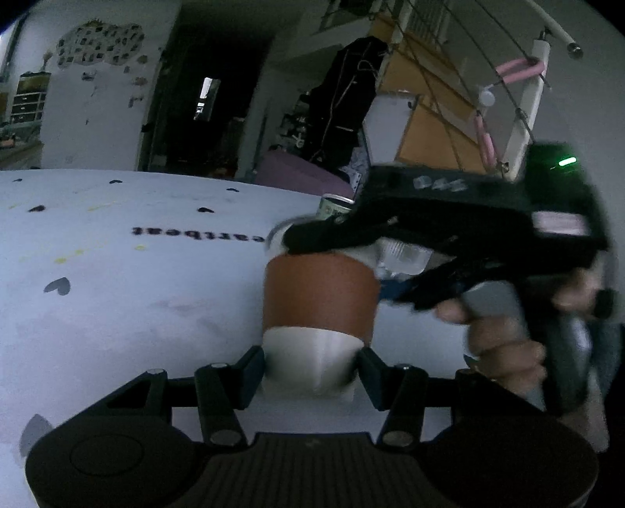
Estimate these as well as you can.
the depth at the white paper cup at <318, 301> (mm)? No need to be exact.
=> 133 mm
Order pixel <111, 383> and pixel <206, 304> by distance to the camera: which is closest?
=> pixel <111, 383>
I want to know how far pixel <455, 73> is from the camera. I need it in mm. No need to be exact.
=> 1137 mm
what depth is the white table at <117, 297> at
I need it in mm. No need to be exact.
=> 203 mm
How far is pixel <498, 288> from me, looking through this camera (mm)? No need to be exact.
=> 124 mm
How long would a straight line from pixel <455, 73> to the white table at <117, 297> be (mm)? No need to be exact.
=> 1773 mm
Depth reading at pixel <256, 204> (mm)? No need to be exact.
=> 535 mm
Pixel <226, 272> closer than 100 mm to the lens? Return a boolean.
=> false
